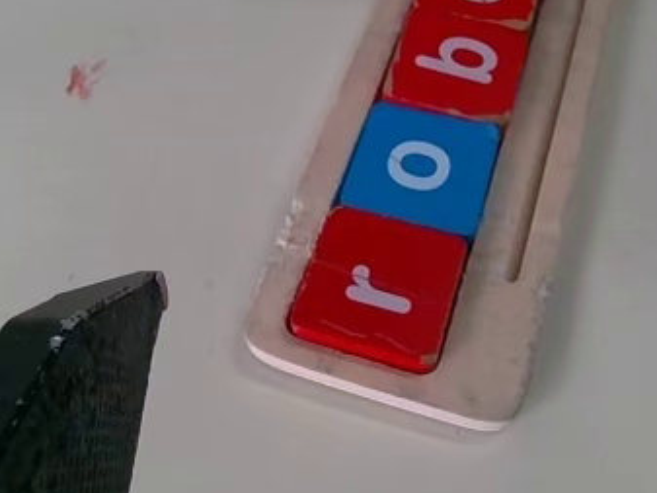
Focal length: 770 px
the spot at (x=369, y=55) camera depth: 191mm
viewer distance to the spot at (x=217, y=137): 185mm
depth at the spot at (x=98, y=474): 79mm
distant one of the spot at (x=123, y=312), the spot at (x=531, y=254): The spot at (x=531, y=254)
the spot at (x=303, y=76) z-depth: 195mm
